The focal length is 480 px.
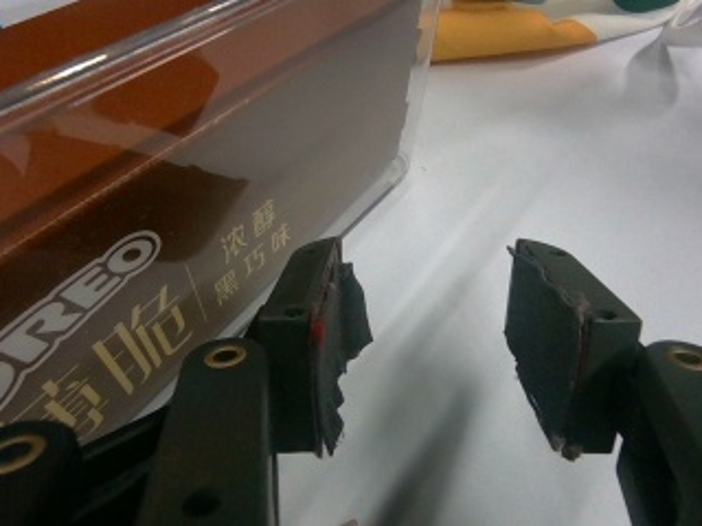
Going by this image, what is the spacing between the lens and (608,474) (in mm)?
105

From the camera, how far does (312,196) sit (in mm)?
104

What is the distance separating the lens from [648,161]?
17.3 centimetres

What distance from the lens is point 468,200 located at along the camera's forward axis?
15.5 cm

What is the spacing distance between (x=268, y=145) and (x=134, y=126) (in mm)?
29

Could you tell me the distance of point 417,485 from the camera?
10.2 centimetres

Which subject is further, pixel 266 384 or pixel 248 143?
pixel 248 143

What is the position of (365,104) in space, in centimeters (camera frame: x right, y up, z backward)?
(0.3, 3.5, -10.5)

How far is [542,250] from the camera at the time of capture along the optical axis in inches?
3.49

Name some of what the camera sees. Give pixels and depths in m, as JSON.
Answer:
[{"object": "brown box", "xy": [84, 264], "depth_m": 0.071}]

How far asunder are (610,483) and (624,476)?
0.044 meters

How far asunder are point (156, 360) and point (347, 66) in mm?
65

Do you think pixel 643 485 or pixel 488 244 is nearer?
pixel 643 485

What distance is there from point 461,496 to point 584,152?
13.5cm

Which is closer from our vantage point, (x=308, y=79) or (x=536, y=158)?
(x=308, y=79)

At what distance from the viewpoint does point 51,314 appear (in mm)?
69

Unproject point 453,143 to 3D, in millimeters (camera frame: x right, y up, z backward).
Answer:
(38, 44, -172)

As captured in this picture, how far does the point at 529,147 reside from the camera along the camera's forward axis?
0.568 ft
